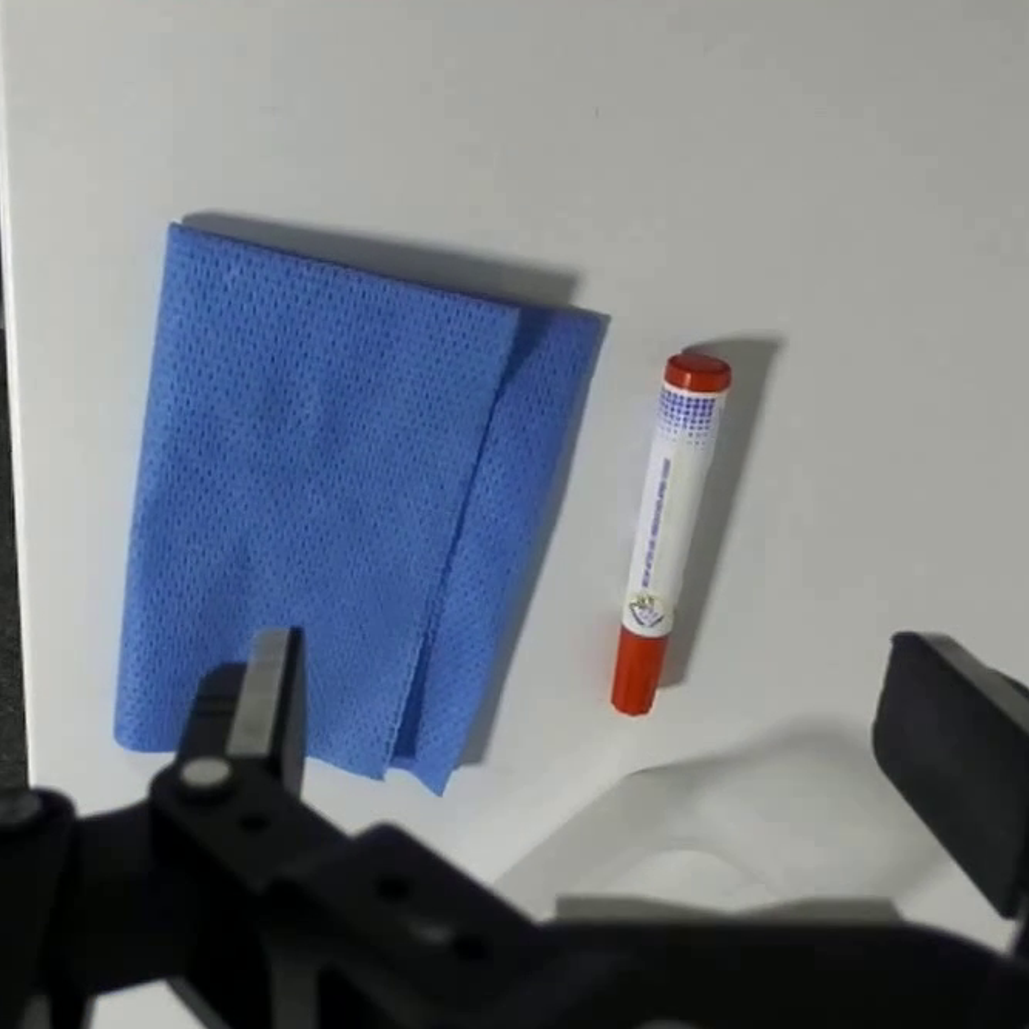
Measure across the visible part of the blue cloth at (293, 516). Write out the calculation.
Real size ≈ 13.1 cm
Endpoints: (138, 483), (527, 566)
Size in the image = √((527 − 138)² + (566 − 483)²) = 398 px
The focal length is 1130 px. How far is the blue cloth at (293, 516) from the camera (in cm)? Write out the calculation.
Distance from the camera = focal length × real size ÷ size in the image = 1130 × 13.1 ÷ 398 = 37.2 cm
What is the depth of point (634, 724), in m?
0.42
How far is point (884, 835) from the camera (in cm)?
45.2
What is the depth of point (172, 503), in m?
0.36
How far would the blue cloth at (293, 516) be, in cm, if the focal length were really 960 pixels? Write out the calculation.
Distance from the camera = focal length × real size ÷ size in the image = 960 × 13.1 ÷ 398 = 31.6 cm
